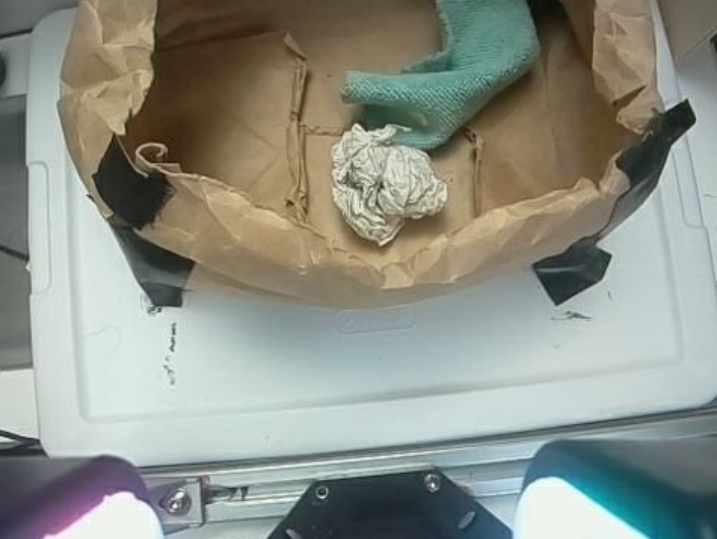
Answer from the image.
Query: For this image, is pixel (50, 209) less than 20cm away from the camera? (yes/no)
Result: no
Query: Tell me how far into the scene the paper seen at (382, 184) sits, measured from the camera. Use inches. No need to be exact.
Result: roughly 11in
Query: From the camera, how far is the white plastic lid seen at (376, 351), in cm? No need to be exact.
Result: roughly 29cm
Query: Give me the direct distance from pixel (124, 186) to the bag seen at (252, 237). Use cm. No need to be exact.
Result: roughly 5cm
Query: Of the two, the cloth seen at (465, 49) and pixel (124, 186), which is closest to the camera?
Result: pixel (124, 186)
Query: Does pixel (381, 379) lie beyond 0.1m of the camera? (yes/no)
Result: yes
